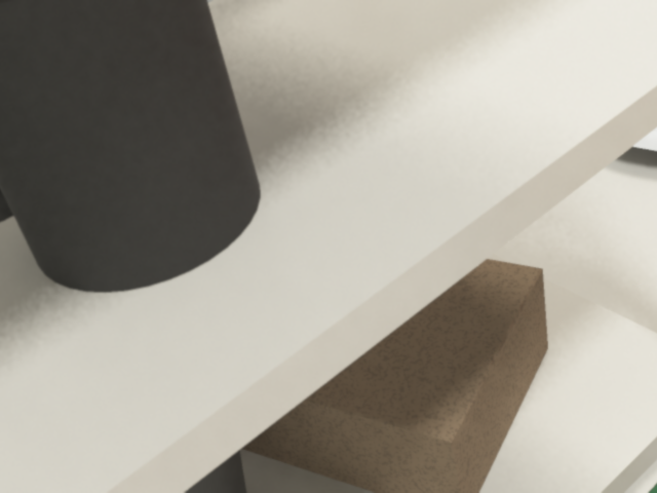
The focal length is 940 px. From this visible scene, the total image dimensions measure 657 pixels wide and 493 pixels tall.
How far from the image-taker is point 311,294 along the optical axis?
0.237 m

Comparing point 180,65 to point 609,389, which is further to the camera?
point 609,389

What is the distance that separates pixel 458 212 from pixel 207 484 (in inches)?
5.93

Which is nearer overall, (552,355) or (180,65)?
(180,65)

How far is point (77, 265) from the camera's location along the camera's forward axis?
24.9 centimetres

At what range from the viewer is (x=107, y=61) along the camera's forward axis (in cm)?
21.5

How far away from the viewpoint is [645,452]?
38.1 centimetres

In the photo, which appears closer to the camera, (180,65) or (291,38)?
(180,65)

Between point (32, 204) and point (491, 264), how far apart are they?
224 millimetres

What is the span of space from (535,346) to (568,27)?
0.148 meters

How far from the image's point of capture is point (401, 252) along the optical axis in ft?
0.798

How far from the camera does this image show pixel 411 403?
1.166 feet

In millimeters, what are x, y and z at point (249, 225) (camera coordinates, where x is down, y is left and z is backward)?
(-6, 22, -266)

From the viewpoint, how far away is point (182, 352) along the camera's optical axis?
0.750 ft

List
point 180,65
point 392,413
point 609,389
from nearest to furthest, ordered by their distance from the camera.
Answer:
point 180,65
point 392,413
point 609,389

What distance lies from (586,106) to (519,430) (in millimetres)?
167

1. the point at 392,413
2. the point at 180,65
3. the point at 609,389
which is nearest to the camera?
the point at 180,65

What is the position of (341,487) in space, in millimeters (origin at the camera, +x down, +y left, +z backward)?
(100, -5, -392)

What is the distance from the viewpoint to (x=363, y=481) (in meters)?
0.384

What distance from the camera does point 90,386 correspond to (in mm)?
225

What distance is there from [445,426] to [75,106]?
18.8cm

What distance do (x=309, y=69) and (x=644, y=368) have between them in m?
0.200

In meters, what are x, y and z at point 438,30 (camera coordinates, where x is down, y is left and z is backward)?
(-0.077, -0.039, -0.339)
